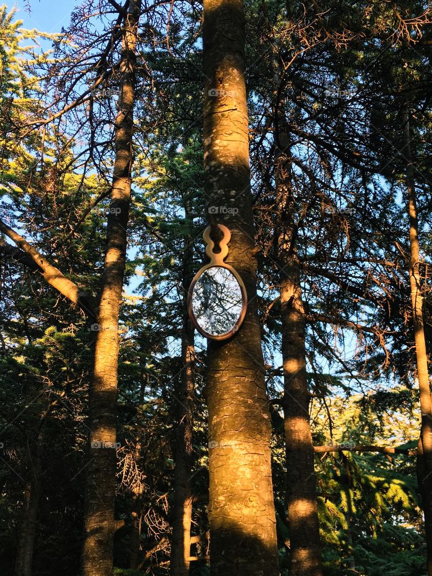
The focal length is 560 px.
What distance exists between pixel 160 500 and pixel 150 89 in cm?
868

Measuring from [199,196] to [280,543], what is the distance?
7.70 m

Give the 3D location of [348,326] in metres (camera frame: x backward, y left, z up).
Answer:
(-8.99, -2.12, -0.61)

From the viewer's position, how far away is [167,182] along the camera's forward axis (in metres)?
13.7

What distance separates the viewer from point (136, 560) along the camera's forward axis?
14257mm

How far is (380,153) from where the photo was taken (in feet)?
25.5

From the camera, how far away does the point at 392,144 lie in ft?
25.6

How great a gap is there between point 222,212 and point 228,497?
1586mm

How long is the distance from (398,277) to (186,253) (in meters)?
5.75

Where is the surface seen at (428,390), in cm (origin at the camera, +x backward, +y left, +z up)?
(-914, -345, -167)

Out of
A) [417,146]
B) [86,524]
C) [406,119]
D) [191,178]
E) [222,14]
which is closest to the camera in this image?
[222,14]

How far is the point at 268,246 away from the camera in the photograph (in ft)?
15.6

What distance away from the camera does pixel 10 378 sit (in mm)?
11943

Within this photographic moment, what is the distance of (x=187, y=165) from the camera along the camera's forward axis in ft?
44.1

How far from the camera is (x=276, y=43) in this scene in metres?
6.89

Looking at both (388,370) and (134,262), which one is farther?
(134,262)

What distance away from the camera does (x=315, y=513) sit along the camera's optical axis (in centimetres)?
749

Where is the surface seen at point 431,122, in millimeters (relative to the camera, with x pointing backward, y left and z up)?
(-9569, -3644, 2809)

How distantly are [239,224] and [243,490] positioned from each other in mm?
1464

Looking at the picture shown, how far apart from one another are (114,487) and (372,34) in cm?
617

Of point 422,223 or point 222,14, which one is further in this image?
point 422,223

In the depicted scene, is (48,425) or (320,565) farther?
(48,425)

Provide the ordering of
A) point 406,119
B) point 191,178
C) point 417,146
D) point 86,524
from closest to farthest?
point 86,524 → point 406,119 → point 417,146 → point 191,178
